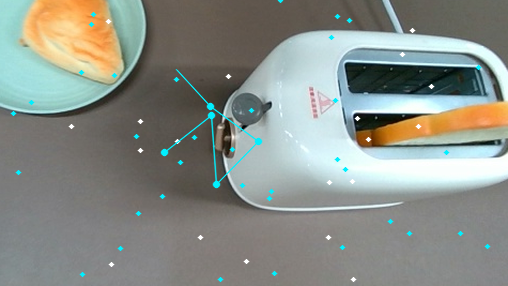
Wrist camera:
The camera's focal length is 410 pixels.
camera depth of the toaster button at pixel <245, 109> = 0.305 m
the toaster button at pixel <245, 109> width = 0.025 m
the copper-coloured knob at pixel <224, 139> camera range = 0.404 m
